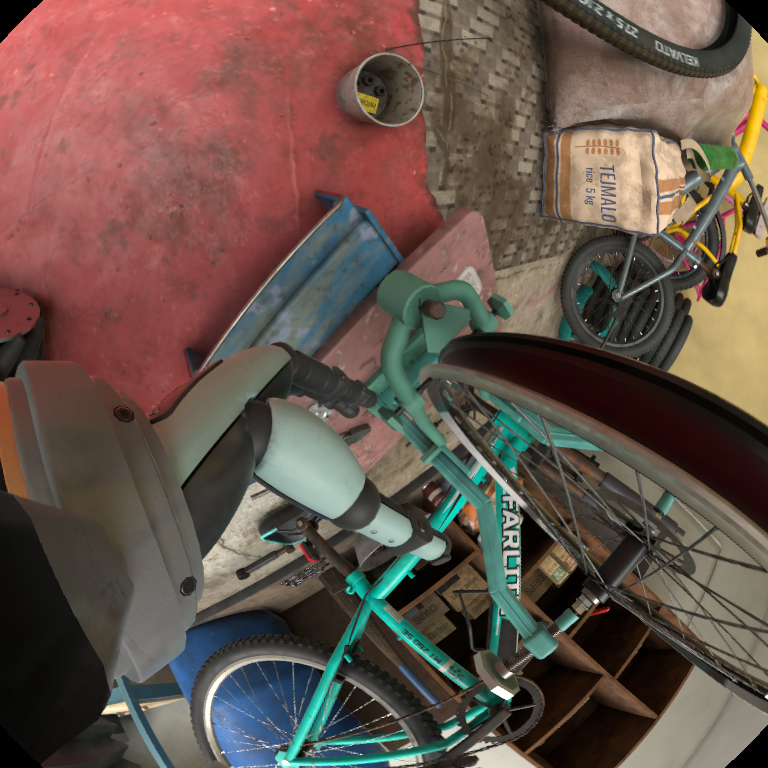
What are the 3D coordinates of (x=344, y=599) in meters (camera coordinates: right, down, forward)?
(-0.149, 0.815, 0.968)

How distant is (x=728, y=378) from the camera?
1.084 m

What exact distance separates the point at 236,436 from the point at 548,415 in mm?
94

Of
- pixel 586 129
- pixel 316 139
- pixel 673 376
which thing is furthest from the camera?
pixel 586 129

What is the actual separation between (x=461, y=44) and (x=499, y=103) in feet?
0.442

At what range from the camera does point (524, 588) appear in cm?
92.4

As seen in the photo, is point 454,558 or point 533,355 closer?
point 533,355

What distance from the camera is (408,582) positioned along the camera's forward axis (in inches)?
50.01

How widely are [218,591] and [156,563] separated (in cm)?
106.7

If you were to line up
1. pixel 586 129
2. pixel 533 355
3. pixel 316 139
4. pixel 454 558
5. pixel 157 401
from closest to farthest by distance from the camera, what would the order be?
1. pixel 533 355
2. pixel 316 139
3. pixel 157 401
4. pixel 586 129
5. pixel 454 558

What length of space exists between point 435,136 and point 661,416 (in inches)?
18.07

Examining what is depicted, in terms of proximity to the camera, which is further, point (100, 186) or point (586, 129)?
point (586, 129)

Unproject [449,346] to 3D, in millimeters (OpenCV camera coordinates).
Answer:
(47, -27, 219)

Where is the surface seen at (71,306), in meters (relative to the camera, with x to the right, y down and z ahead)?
(-0.328, -0.081, 0.198)

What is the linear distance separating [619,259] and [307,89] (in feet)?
5.991

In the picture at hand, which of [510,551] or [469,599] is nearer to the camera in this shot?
[510,551]

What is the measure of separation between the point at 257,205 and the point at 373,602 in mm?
676

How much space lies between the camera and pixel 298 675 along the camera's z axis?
28.15 inches

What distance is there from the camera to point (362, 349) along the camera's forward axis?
1.184 ft

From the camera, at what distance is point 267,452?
72 millimetres

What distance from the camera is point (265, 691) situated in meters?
0.591

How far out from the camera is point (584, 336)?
0.847m

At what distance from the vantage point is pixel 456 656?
99.2 cm
